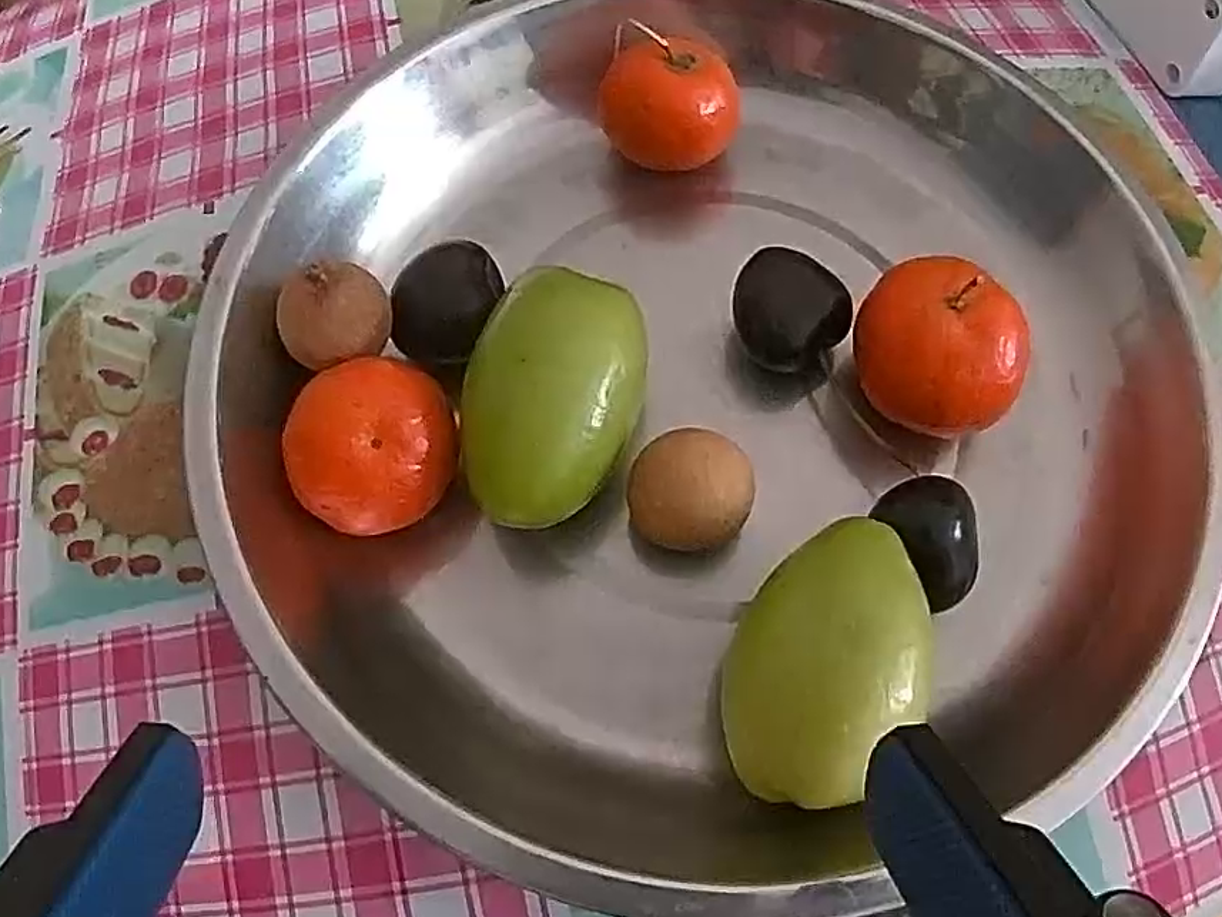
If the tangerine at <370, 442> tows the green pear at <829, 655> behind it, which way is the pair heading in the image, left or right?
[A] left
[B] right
A
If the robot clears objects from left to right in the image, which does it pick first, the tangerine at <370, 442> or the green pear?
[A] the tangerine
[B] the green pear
A
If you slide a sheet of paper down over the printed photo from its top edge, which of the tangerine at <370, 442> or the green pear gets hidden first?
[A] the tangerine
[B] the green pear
A
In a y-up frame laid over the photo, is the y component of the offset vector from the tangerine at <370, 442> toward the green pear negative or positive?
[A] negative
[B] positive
A
